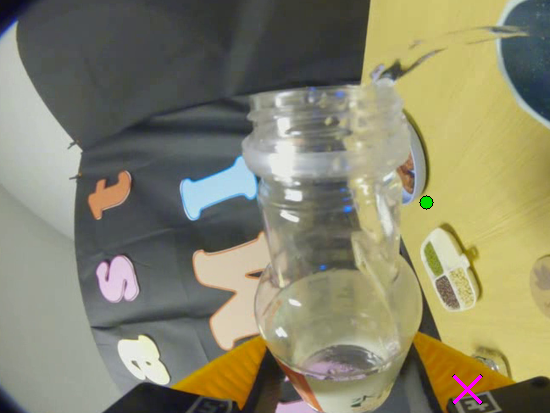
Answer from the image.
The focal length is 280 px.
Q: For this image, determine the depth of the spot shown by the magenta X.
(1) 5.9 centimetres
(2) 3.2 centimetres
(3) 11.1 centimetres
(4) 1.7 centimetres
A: 1
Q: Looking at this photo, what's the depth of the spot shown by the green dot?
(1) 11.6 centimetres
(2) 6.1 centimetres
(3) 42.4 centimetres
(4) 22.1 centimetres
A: 3
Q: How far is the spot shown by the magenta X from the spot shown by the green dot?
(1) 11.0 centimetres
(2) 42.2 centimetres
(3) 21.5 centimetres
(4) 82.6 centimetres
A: 2
